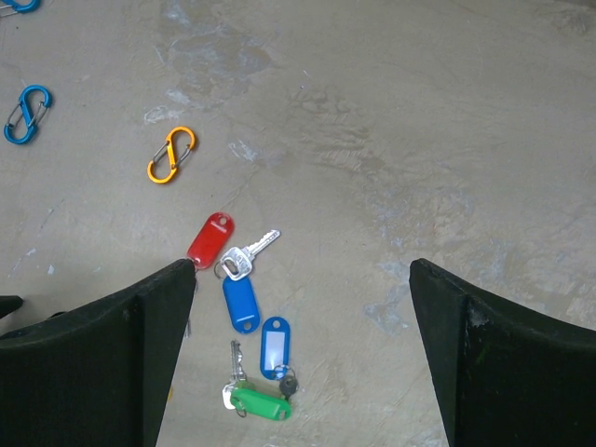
- What horizontal direction in the frame should the green-headed key located at (247, 400) be shifted so that it lines up with the gripper?
= right
- To line up sideways with the silver key located at (237, 261), should the gripper move to the left or to the right?
= left
- Can you tell me whether moving the gripper 5 inches forward would bring its fingertips beyond the silver key located at (237, 261)? Yes or no?
= Yes.
- To bring the green-headed key located at (247, 400) over to the red-tagged key located at (214, 235), does the robot need to move it down or up in the image?
= up
- In the picture, do the jaws of the gripper sit to the left or to the right of the red-tagged key located at (214, 235)?
= right
